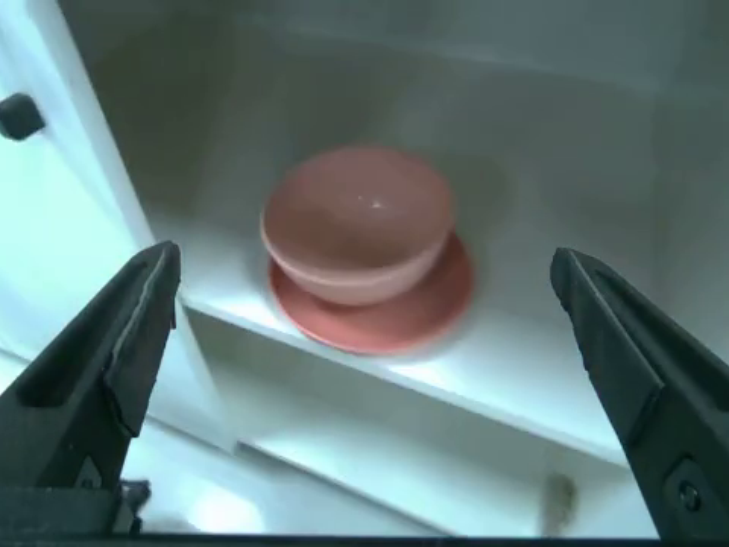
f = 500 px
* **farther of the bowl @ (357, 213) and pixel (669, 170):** pixel (669, 170)
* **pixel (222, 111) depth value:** 611 millimetres
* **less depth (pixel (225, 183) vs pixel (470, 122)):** pixel (225, 183)
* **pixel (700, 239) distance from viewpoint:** 374 millimetres
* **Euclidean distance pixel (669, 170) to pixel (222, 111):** 500 millimetres
